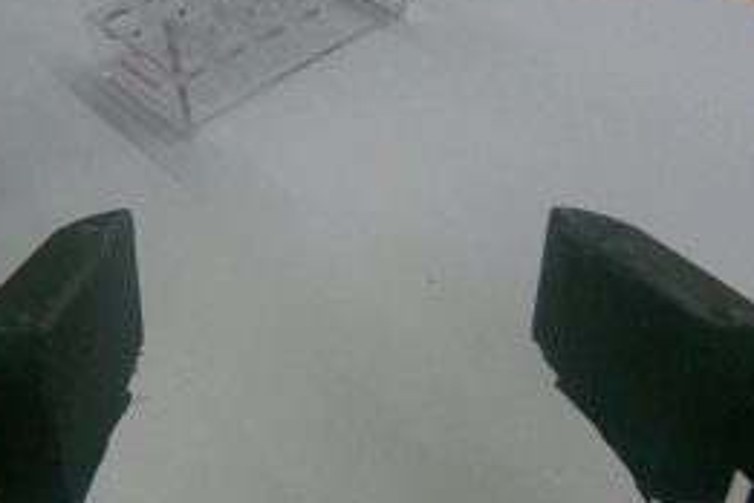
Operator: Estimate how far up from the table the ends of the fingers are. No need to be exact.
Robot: 4 inches.
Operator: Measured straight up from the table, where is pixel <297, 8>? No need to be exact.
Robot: 1 inch.
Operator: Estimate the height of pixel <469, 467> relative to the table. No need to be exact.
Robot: 0 inches.
